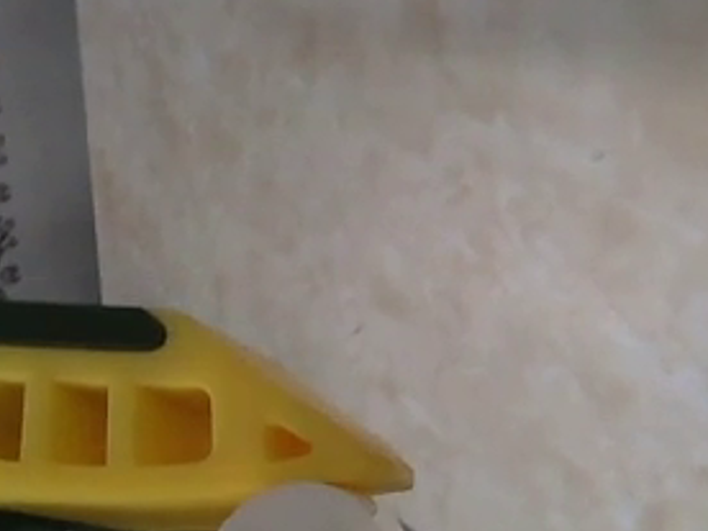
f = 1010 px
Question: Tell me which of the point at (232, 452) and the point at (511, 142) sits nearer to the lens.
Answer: point at (232, 452)

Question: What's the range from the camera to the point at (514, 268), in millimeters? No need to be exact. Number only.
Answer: 342

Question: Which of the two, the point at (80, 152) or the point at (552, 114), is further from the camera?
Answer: point at (80, 152)

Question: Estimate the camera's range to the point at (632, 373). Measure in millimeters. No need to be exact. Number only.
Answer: 305

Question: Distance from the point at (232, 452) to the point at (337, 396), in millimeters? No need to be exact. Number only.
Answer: 332

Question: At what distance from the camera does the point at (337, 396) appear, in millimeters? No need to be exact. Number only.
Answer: 458

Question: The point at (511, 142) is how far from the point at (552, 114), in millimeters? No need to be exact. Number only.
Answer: 22

